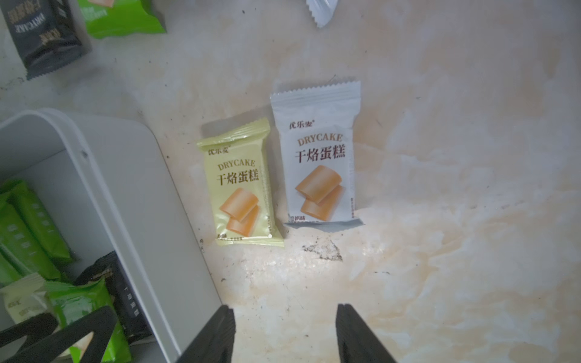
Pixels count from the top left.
Relative to the gripper, the green cookie packet at (75, 301) is on the left.
The lateral shift required before the jaws line up with the white storage box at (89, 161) is 11.0 cm to the left.
The distance from the fingertips to the white packet at (315, 114) is 9.9 cm.
Depth aside, aligning with the pale yellow packet at (234, 154) needs a move of 3.6 cm to the left and 4.6 cm up.
Moving straight along its axis, the tool tip reaches the level of the green cookie packet at (75, 301) after 4.7 cm.
